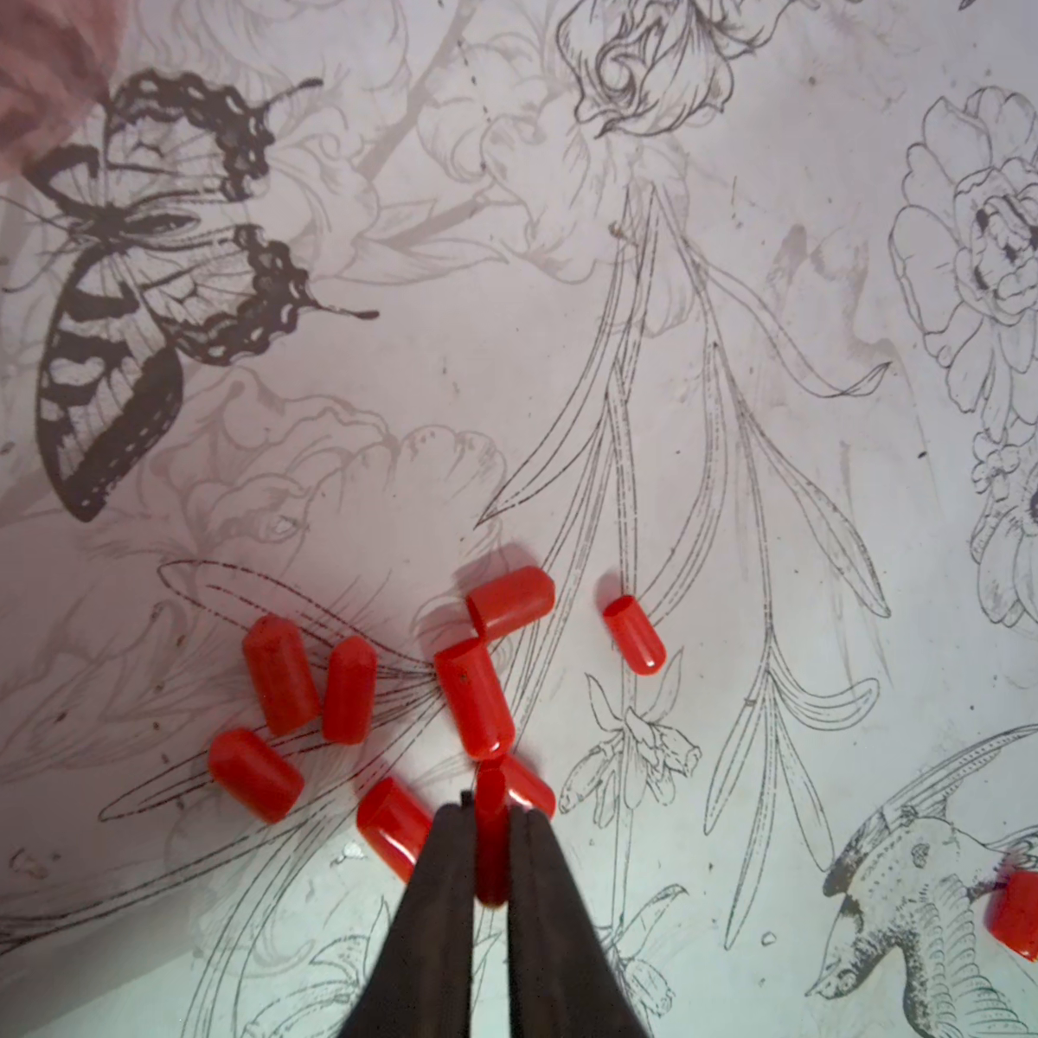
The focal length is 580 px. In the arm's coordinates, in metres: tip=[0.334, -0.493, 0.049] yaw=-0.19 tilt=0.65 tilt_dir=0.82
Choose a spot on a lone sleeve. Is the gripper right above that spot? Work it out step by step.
Lone sleeve: pixel (1021, 914)
Going straight down, the gripper lands at: (437, 771)
Error right in the picture ≈ 0.192 m
Error up in the picture ≈ -0.065 m
Picture right, in the arm's axes = (cos(yaw), sin(yaw)) = (cos(-0.19), sin(-0.19)) = (0.982, -0.189)
Picture up, in the arm's axes = (-sin(yaw), cos(yaw)) = (0.189, 0.982)
Move = error right × picture right + error up × picture up = 0.192 × (0.982, -0.189) + (-0.065) × (0.189, 0.982) = (0.176, -0.100) m
Goal = tip + move = (0.334, -0.493) + (0.176, -0.100) = (0.510, -0.593) m
Distance to move = √(0.176² + (-0.100)²) = 0.202 m
Lined up (within 0.02 m)? 0.202 ≥ 0.02, so no
